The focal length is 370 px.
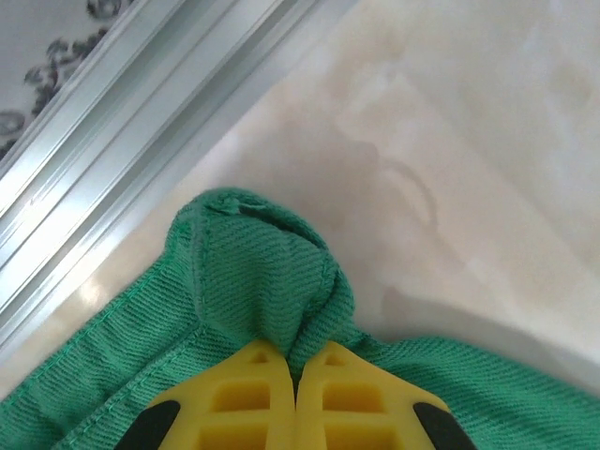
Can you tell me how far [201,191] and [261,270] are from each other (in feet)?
0.092

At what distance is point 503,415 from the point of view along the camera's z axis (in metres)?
0.100

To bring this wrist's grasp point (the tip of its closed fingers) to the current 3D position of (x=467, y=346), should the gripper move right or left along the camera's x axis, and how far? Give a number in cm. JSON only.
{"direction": "right", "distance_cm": 4.6}

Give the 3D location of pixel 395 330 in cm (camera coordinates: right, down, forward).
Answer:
(2.8, 2.8, 10.1)

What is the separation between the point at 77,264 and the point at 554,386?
0.141 metres

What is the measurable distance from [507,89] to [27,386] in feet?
0.518

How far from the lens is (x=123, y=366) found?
10.6cm

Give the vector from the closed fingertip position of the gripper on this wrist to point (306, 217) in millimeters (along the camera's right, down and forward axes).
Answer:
(2, -37, 5)

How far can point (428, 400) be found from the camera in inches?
2.51

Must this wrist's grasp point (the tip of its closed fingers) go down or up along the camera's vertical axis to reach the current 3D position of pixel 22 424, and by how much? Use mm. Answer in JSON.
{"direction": "down", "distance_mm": 25}

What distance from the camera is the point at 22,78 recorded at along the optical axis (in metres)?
0.116

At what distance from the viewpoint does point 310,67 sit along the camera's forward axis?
9.4cm

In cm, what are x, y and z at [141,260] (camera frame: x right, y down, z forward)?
(-4.3, 0.9, 10.4)

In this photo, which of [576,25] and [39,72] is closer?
[576,25]

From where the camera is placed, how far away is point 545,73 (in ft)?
0.295

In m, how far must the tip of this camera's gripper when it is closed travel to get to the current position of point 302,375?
0.020

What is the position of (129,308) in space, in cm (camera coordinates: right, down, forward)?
(-4.6, 2.3, 10.4)

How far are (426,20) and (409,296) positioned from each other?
0.231 feet

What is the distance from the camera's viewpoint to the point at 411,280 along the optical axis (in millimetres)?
99

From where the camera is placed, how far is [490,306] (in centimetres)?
9.8

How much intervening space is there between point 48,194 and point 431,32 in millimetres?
120

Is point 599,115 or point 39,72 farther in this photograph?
point 39,72

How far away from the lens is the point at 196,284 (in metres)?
0.092

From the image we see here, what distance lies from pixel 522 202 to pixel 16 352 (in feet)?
0.495
